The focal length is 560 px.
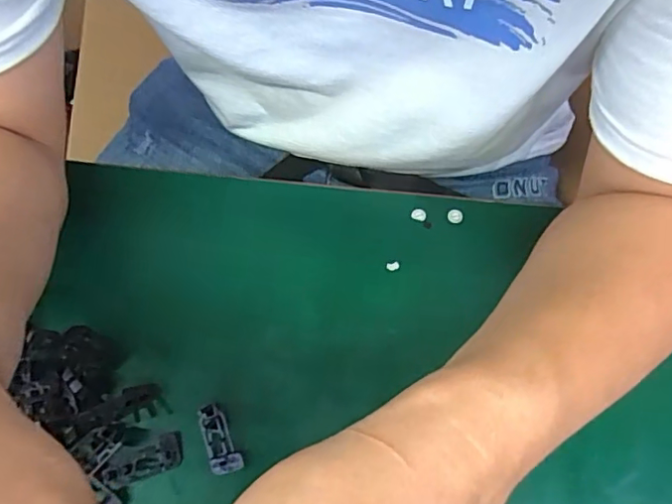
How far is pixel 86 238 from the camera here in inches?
16.01

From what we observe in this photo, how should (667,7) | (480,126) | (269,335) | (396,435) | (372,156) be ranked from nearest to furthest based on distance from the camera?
(396,435)
(667,7)
(480,126)
(269,335)
(372,156)

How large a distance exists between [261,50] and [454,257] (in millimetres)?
190

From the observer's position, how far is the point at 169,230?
0.417 metres

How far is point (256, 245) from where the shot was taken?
0.403 metres

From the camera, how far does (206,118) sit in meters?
0.519

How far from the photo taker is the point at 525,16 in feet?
0.890

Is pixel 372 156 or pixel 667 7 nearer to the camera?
pixel 667 7

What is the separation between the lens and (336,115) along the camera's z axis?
1.345 feet

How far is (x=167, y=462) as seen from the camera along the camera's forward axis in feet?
1.127

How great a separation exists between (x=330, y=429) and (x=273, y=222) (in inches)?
5.96

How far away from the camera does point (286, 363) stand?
36.4 centimetres

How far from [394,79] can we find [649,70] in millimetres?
162

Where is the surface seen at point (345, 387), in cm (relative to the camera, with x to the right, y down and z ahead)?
(0.6, 8.6, 35.3)

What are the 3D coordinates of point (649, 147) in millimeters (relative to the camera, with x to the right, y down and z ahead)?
(152, -51, 263)

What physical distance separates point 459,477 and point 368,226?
25.0cm

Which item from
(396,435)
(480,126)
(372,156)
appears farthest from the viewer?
(372,156)

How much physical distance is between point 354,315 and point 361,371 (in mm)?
39

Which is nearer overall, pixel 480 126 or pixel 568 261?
pixel 568 261

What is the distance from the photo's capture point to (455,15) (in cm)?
29.4

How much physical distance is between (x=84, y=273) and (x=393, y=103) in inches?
9.47

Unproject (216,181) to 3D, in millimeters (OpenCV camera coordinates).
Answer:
(-89, -53, 428)
